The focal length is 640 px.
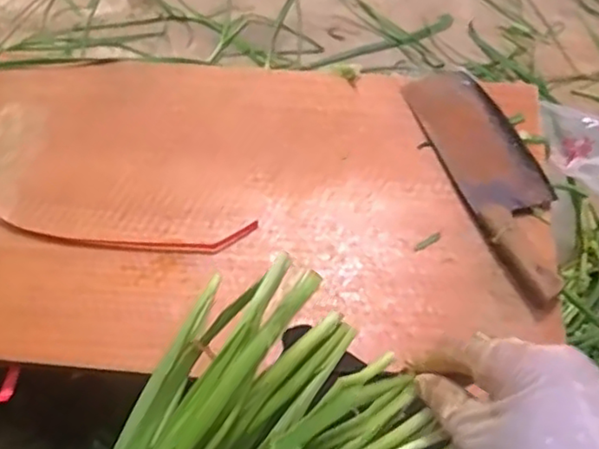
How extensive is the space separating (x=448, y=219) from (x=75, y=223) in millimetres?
372

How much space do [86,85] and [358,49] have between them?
0.571 m

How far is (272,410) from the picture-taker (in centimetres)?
36.8

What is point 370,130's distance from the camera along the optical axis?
0.694 metres

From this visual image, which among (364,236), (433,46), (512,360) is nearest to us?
(512,360)

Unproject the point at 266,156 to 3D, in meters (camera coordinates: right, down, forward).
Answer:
(-0.035, -0.070, 0.669)

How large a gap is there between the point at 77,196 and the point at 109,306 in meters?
0.128

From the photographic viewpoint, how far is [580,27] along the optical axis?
1.177 m

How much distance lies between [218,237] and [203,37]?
2.086 ft

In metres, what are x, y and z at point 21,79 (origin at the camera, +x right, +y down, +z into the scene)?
(-0.312, -0.162, 0.713)

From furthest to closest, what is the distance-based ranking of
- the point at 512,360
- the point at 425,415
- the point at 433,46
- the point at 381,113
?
1. the point at 433,46
2. the point at 381,113
3. the point at 425,415
4. the point at 512,360

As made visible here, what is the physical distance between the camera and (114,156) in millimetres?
674

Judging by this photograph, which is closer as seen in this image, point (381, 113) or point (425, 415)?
point (425, 415)

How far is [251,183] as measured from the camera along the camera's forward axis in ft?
2.151

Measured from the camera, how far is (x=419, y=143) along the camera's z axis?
0.687 m

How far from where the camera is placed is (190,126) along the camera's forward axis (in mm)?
680

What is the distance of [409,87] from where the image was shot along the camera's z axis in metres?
0.720

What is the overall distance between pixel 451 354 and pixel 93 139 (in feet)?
1.610

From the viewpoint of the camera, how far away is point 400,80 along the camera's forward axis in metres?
0.726

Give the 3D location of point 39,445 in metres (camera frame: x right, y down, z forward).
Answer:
(-0.344, 0.292, 0.826)

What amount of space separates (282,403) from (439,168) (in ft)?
1.240

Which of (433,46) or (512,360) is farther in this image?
(433,46)

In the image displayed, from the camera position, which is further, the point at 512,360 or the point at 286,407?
the point at 286,407
